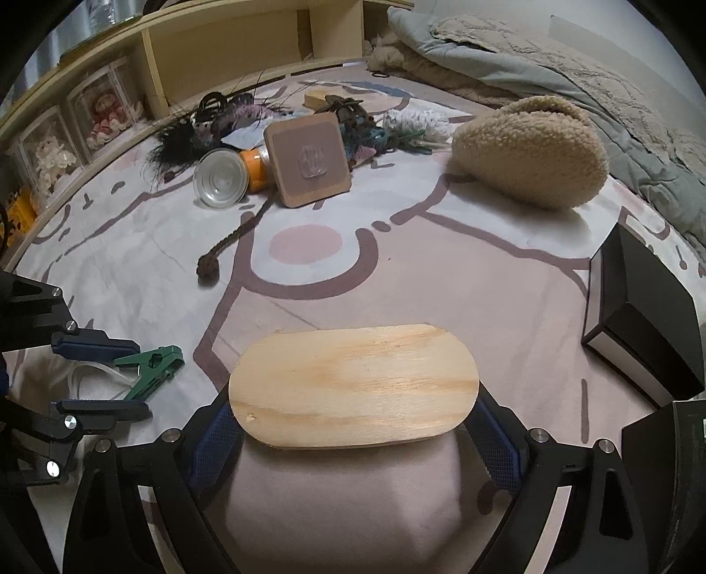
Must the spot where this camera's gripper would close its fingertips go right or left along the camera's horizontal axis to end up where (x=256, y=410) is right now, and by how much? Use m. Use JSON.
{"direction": "left", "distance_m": 0.036}

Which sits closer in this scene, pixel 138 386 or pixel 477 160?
pixel 138 386

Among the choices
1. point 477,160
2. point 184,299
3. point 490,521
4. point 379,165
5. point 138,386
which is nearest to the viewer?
point 490,521

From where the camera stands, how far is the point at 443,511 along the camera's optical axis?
0.287 feet

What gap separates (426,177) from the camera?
233 mm

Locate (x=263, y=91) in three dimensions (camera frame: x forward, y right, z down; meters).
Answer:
(0.444, -0.205, -0.477)

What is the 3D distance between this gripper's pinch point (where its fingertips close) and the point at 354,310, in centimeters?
3.9

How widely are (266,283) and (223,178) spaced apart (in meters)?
0.126

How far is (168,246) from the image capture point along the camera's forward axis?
0.180 metres

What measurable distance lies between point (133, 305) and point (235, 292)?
0.086 metres

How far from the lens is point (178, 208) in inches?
8.15

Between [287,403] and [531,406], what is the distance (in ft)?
0.381

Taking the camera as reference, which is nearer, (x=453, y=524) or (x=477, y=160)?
(x=453, y=524)

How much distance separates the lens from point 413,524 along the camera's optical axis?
0.280ft

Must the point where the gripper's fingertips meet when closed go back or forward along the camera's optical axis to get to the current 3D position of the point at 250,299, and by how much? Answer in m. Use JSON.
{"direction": "forward", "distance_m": 0.023}

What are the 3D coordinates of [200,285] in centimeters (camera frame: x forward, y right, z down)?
(15.9, -10.2, -1.4)

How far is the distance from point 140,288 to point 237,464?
14.7 centimetres

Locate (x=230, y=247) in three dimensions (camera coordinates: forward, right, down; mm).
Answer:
(178, -90, -43)

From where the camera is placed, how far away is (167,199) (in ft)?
0.704

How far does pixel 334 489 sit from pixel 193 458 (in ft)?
0.193

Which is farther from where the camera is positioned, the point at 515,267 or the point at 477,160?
the point at 477,160

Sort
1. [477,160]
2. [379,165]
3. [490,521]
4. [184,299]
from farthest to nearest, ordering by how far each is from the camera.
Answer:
1. [379,165]
2. [477,160]
3. [184,299]
4. [490,521]

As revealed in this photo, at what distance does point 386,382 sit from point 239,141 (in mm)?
256

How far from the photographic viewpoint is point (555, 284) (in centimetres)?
15.5

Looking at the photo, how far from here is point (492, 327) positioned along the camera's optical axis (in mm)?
140

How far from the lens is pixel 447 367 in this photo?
0.313 feet

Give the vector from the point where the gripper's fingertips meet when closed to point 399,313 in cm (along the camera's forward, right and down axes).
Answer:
(1.7, 2.2, -3.3)
